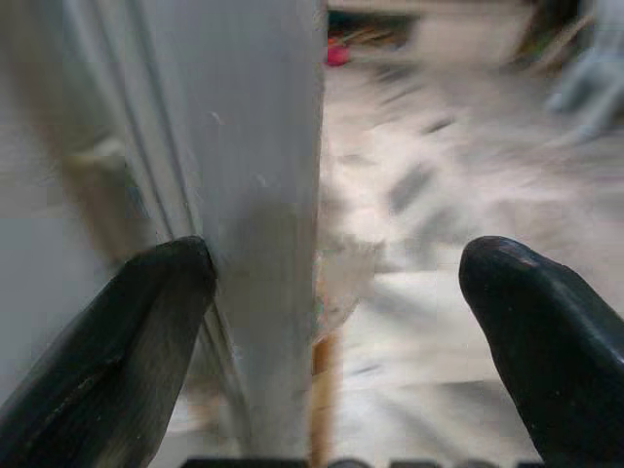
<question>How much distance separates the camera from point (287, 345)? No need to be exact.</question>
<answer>14 cm</answer>
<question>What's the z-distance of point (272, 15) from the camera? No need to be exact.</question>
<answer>7 cm</answer>
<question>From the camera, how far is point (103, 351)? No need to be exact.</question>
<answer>6 cm</answer>
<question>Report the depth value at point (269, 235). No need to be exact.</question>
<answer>10 cm</answer>
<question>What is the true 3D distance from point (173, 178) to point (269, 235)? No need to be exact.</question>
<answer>3 cm</answer>
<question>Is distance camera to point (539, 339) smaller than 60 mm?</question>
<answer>no</answer>
